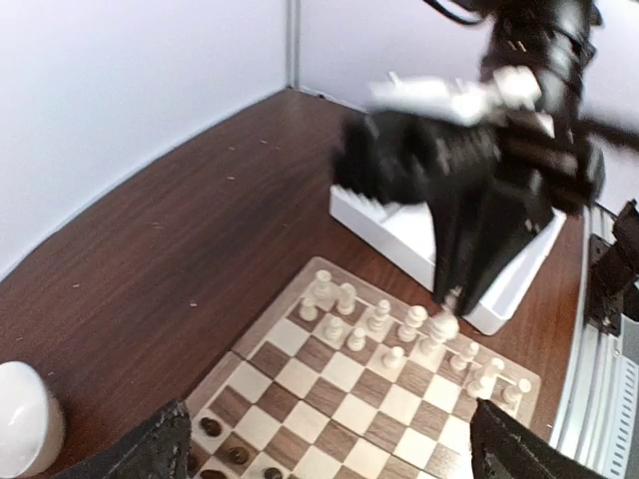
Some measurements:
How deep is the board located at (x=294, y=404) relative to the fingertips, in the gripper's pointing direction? around 12.7 centimeters
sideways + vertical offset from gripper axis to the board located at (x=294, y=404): left 3.3 centimeters, then down 14.7 centimeters
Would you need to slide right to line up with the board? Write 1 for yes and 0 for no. 0
